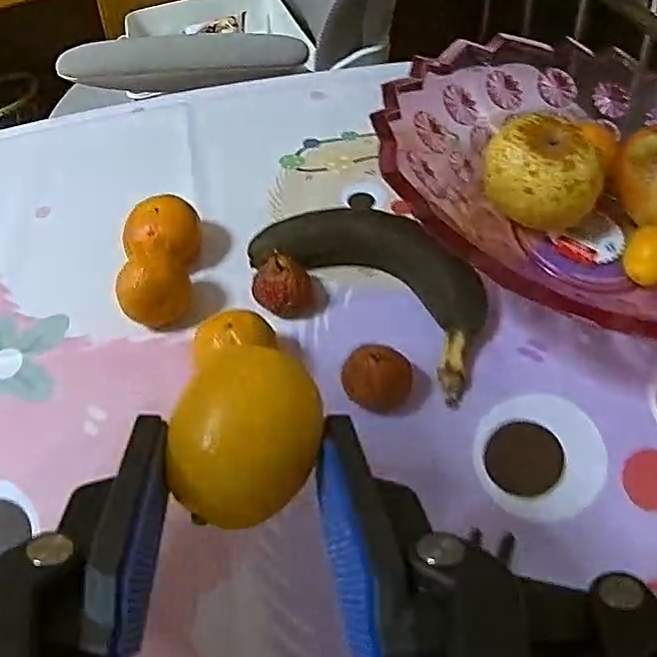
Operator: If both were the same real size, which would look smaller in the photo: the blackened banana or the yellow-orange citrus fruit at (245,436)?
Robot: The blackened banana.
Operator: If the blackened banana and the yellow-orange citrus fruit at (245,436) swapped places, would the blackened banana end up farther from the camera than it is now?
Robot: No.
Operator: In a pixel editor, which arrow, right or left, would you hold to drag a marker placed on the blackened banana over to the yellow-orange citrus fruit at (245,436)?
Robot: Left.
Operator: In image terms, which way, right or left, should the gripper shift to go from the blackened banana over to the yellow-orange citrus fruit at (245,436)?
Robot: Left.
